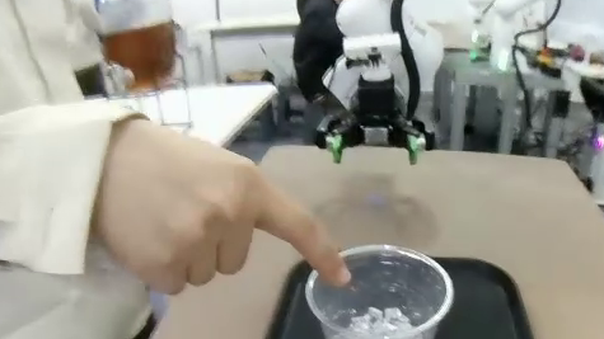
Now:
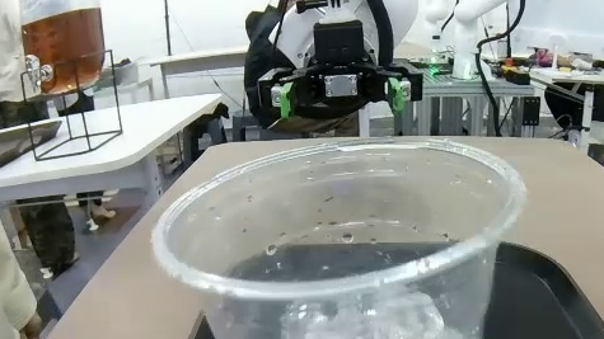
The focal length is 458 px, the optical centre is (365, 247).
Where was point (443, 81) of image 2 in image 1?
[480, 70]
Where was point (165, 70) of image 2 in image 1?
[214, 35]
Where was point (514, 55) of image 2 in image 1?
[550, 46]
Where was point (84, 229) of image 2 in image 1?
hidden
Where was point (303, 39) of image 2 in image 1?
[350, 86]
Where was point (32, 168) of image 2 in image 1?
hidden
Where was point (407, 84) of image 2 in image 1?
[423, 141]
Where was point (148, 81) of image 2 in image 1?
[197, 46]
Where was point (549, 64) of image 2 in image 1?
[582, 59]
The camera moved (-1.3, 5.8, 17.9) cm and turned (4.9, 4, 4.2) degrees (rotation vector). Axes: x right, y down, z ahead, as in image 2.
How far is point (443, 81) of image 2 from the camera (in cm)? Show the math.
Same point in image 1: (480, 70)
Lens distortion: too large to triangulate
Estimated depth ≈ 216.3 cm
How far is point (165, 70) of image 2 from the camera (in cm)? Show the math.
Same point in image 1: (214, 35)
Lens distortion: too large to triangulate
Estimated depth ≈ 295.1 cm
